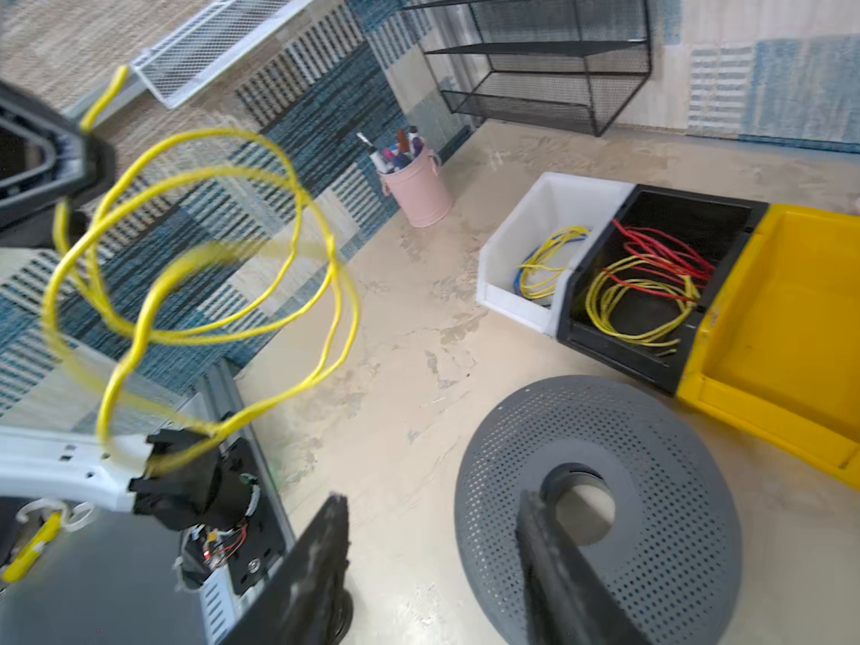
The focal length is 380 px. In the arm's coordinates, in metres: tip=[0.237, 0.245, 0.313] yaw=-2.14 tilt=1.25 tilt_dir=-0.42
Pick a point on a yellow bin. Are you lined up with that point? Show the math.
Yellow bin: pixel (834, 323)
Spot straight below the gripper: (591, 629)
Offset right in the image ≈ 0.263 m
Offset up in the image ≈ 0.187 m
Image right, in the arm's axes = (cos(yaw), sin(yaw)) = (cos(-2.14), sin(-2.14)) = (-0.539, -0.842)
Image up, in the arm's axes = (-sin(yaw), cos(yaw)) = (0.842, -0.539)
Move = offset right × image right + offset up × image up = 0.263 × (-0.539, -0.842) + 0.187 × (0.842, -0.539) = (0.016, -0.322) m
Target = tip + move = (0.237, 0.245) + (0.016, -0.322) = (0.253, -0.077) m
Distance to move = √(0.016² + (-0.322)²) = 0.322 m
Lined up (within 0.02 m)? 0.322 ≥ 0.02, so no
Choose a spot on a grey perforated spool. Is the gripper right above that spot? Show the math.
Grey perforated spool: pixel (575, 423)
Spot straight below the gripper: (591, 629)
Offset right in the image ≈ 0.031 m, ignoring height (the point only appears left of the landing spot because of the viewpoint)
Offset up in the image ≈ 0.121 m
Image right, in the arm's axes = (cos(yaw), sin(yaw)) = (cos(-2.14), sin(-2.14)) = (-0.539, -0.842)
Image up, in the arm's axes = (-sin(yaw), cos(yaw)) = (0.842, -0.539)
Move = offset right × image right + offset up × image up = 0.031 × (-0.539, -0.842) + 0.121 × (0.842, -0.539) = (0.085, -0.091) m
Target = tip + move = (0.237, 0.245) + (0.085, -0.091) = (0.322, 0.154) m
Distance to move = √(0.085² + (-0.091)²) = 0.125 m
Lined up (within 0.02 m)? 0.125 ≥ 0.02, so no
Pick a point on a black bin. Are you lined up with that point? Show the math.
Black bin: pixel (710, 221)
Spot straight below the gripper: (591, 629)
Offset right in the image ≈ 0.207 m
Offset up in the image ≈ 0.288 m
Image right, in the arm's axes = (cos(yaw), sin(yaw)) = (cos(-2.14), sin(-2.14)) = (-0.539, -0.842)
Image up, in the arm's axes = (-sin(yaw), cos(yaw)) = (0.842, -0.539)
Move = offset right × image right + offset up × image up = 0.207 × (-0.539, -0.842) + 0.288 × (0.842, -0.539) = (0.131, -0.330) m
Target = tip + move = (0.237, 0.245) + (0.131, -0.330) = (0.368, -0.085) m
Distance to move = √(0.131² + (-0.330)²) = 0.355 m
Lined up (within 0.02 m)? 0.355 ≥ 0.02, so no
